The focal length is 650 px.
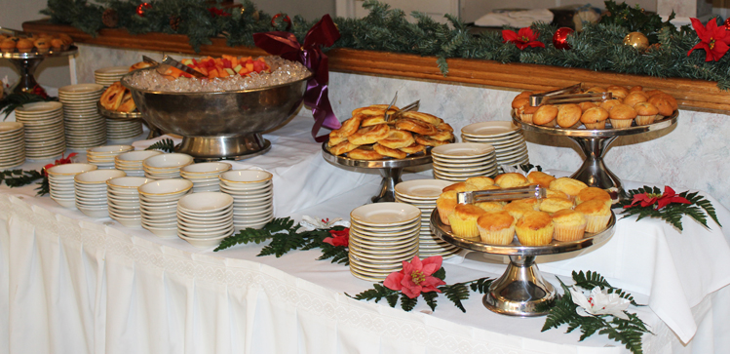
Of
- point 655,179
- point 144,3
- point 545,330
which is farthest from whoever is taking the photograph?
point 144,3

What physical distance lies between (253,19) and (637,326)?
5.24 ft

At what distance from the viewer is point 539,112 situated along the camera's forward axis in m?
1.30

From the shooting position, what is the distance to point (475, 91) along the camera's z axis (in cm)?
181

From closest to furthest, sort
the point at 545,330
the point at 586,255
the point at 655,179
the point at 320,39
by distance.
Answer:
the point at 545,330
the point at 586,255
the point at 655,179
the point at 320,39

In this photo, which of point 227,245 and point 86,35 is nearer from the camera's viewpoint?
point 227,245

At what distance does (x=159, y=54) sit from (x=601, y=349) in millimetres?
2092

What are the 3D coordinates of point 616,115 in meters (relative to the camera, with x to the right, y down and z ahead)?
(0.48, -0.12, 1.25)

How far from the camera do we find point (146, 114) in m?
1.72

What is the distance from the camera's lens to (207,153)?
1762 mm

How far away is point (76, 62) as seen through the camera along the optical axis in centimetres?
291

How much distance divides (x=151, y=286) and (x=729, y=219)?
52.0 inches

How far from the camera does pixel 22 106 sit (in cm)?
212

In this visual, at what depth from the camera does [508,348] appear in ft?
3.52

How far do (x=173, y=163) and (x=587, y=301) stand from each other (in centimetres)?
108

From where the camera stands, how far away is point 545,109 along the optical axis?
1.30 meters

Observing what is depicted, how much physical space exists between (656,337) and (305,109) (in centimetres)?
144

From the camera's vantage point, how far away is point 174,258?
1.48 meters

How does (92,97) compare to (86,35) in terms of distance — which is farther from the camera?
(86,35)

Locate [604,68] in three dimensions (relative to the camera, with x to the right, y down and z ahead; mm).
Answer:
(568, -256, 1539)

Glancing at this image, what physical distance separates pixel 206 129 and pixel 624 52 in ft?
3.38

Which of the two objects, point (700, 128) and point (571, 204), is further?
point (700, 128)

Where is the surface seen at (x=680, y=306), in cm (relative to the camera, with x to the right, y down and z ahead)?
(56, 23, 115)
